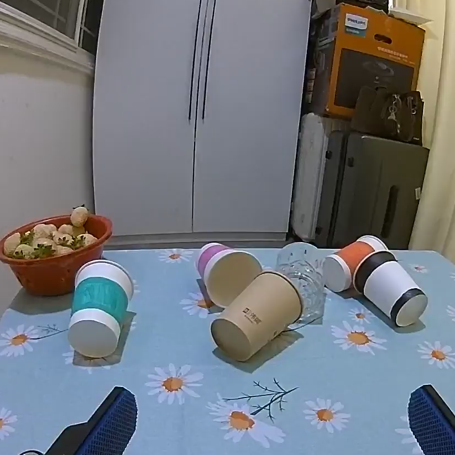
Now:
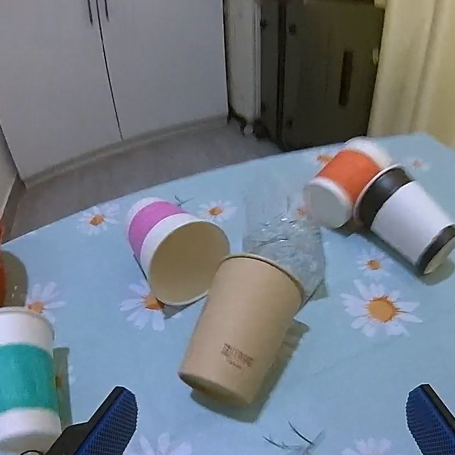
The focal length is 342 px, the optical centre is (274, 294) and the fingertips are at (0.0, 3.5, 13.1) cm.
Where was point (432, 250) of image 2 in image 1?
[399, 303]
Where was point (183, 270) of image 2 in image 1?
[229, 283]
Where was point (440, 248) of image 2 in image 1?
[406, 302]
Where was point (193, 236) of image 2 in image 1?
[240, 262]
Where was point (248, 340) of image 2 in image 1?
[261, 311]
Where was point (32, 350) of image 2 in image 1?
[121, 290]
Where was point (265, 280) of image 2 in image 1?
[281, 287]
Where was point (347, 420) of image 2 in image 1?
[315, 386]
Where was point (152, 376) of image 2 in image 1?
[190, 337]
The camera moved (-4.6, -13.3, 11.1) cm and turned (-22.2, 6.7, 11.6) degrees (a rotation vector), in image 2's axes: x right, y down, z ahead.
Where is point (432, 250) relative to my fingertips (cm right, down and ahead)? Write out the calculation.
In image 1: (399, 303)
Lens distortion: large, but it mostly cancels out here
Corrected for the turn = (399, 303) rotated by (22.2, -6.7, -11.6) degrees = (349, 144)
Shift in y = 144 - 250 = -106 px
Pixels from centre = 144 - 294 = -150 px
Depth = (focal length * move down - pixels from centre * move ahead) / shift = (342 * (-13.3) - (-150) * 11.1) / (-106) = (-4548.6 - (-1665)) / (-106) = -2883.6 / (-106) = 27.2 cm
Right of the camera: about 13.6 cm
Down from the camera: about -3.8 cm
From the fingertips = (right, down, depth) - fingertips = (13.6, -3.8, 27.2) - (0.0, 3.5, 13.1) = (13.6, -7.3, 14.1) cm
Would closing now pinch that exact spot? no
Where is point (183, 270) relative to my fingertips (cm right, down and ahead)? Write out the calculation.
In image 1: (229, 283)
Lens distortion: small
Corrected for the turn = (229, 283) rotated by (22.2, -6.7, -11.6) degrees = (165, 156)
Shift in y = 156 - 270 = -114 px
Pixels from centre = 156 - 294 = -138 px
Depth = (focal length * move down - pixels from centre * move ahead) / shift = (342 * (-13.3) - (-138) * 11.1) / (-114) = (-4548.6 - (-1531.8)) / (-114) = -3016.8 / (-114) = 26.5 cm
Right of the camera: about -7.3 cm
Down from the camera: about -1.9 cm
From the fingertips = (right, down, depth) - fingertips = (-7.3, -1.9, 26.5) - (0.0, 3.5, 13.1) = (-7.3, -5.4, 13.4) cm
Would closing now pinch that exact spot? no
